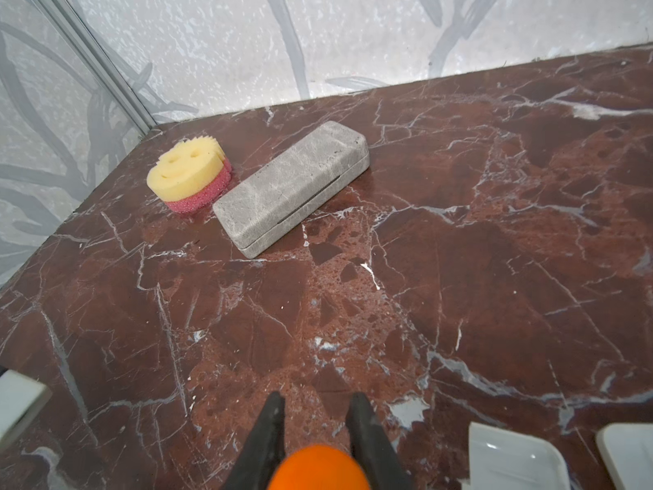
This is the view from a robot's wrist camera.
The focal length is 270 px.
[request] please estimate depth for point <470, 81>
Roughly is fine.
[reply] About 34 centimetres.
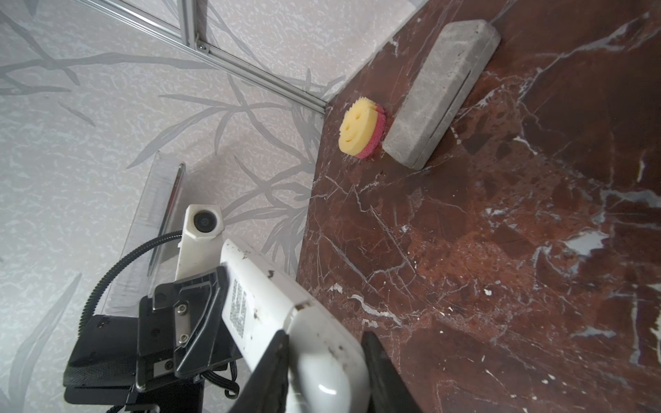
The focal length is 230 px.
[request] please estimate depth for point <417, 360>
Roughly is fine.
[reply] About 26 centimetres.
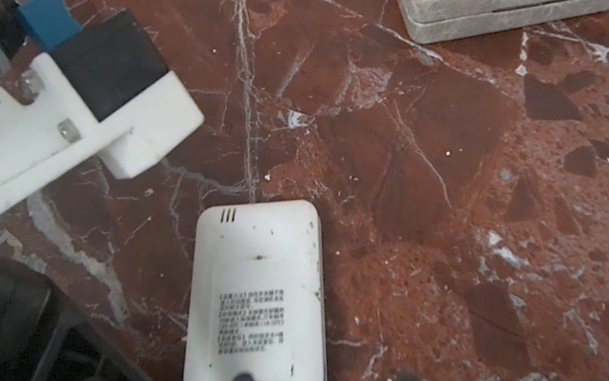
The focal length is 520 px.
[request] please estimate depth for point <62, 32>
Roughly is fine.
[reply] About 16 centimetres.
